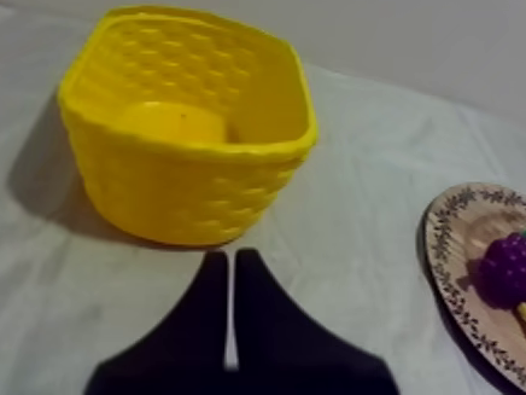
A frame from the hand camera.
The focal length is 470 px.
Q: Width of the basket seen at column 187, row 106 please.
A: 0.176 metres.
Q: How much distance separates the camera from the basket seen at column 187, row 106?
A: 0.523 metres.
